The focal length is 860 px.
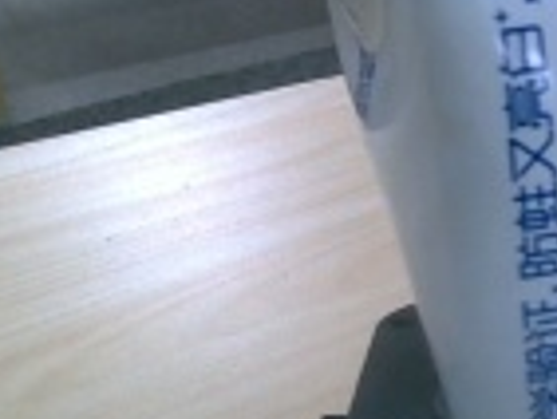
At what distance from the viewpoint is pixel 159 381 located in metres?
0.24

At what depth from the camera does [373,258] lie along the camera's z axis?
0.934 feet

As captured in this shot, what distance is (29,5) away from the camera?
1.79 metres

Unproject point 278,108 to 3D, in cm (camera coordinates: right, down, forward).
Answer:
(0.2, -3.9, 35.3)

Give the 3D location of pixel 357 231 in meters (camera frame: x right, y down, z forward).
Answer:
(0.027, 0.007, 0.295)

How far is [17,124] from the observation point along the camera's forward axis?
1.52 meters

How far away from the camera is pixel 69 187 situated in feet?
1.02

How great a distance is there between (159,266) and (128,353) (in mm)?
37

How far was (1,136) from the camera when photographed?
4.899ft

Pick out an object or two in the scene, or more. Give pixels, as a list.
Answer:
- tube (535, 239)

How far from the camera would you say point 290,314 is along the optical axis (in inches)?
10.41

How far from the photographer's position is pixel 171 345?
0.838 ft
